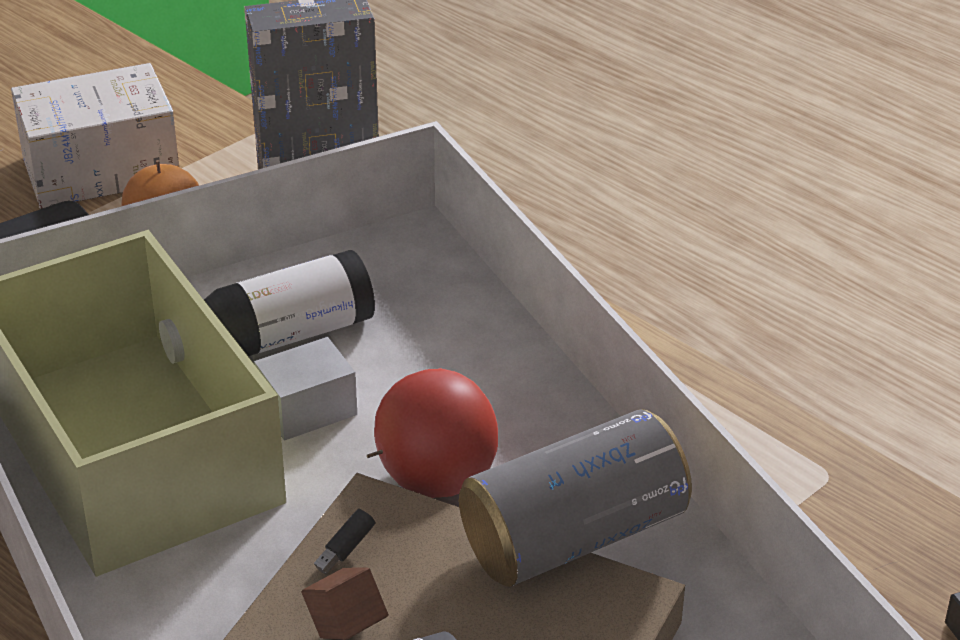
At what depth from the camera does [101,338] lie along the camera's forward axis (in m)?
1.288

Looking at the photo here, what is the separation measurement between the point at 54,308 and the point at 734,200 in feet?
6.555

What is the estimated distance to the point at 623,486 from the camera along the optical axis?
106.5cm

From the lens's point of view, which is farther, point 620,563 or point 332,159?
point 332,159

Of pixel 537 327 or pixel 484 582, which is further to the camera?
pixel 537 327

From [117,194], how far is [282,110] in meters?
0.171

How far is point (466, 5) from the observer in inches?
143.24

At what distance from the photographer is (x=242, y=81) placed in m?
3.344

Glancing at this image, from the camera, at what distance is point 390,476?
120.5 centimetres

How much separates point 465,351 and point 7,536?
1.111 feet

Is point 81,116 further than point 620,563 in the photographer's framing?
Yes

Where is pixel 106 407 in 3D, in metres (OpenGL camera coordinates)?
(-0.248, -0.058, -1.253)

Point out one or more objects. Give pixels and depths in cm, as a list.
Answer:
- block (310, 386): 121.8 cm
- plug (345, 540): 108.9 cm

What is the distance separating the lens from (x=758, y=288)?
292.4 cm

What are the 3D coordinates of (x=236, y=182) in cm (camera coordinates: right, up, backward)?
(-17.4, 9.8, -134.6)

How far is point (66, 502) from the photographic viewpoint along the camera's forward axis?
1141 millimetres

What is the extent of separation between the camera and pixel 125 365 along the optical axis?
1288mm

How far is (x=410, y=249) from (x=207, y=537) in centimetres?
32.5
